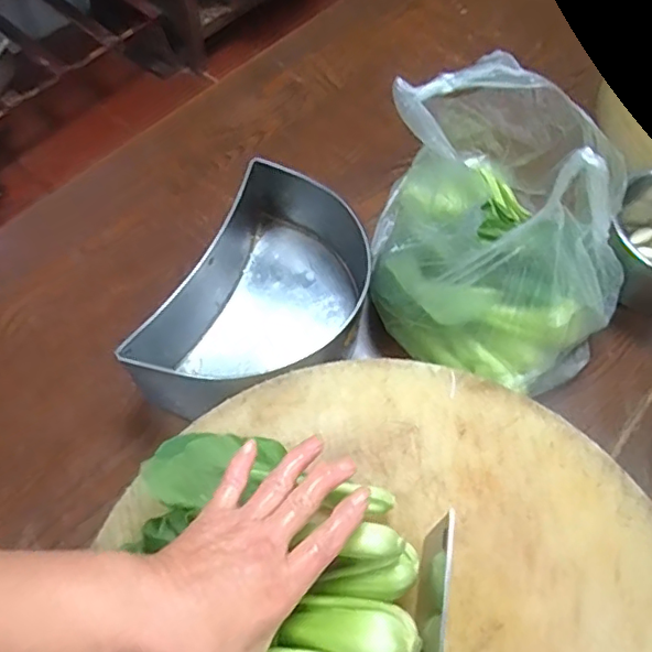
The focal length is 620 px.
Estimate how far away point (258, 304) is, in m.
0.517
